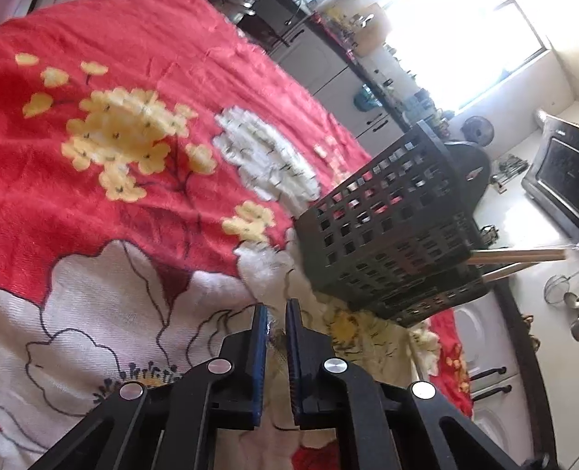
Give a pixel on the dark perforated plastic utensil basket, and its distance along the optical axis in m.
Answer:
(387, 238), 0.153 m

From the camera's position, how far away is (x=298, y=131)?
316mm

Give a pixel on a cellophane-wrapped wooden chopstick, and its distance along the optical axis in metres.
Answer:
[275,338], 0.133 metres

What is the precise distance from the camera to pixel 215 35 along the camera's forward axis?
1.017 ft

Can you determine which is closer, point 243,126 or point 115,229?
point 115,229

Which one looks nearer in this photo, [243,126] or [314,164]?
[243,126]

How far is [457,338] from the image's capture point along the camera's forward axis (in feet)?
1.423

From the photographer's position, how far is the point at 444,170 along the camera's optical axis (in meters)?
0.139

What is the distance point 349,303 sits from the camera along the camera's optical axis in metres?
0.199

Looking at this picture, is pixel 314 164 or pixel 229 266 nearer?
pixel 229 266

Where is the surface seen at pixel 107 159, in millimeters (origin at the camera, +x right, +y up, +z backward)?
(-87, 38, -113)

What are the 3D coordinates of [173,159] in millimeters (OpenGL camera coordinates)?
(-65, 43, -147)

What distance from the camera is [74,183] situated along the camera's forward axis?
94 millimetres

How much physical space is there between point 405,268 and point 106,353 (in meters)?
0.169

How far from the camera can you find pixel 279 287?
0.484 feet

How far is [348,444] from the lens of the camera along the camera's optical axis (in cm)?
5.0

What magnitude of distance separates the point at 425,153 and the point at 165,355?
0.556 ft

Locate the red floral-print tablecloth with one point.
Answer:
(20, 183)

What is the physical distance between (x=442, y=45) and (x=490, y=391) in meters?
2.485

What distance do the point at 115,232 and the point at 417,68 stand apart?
2.557 meters
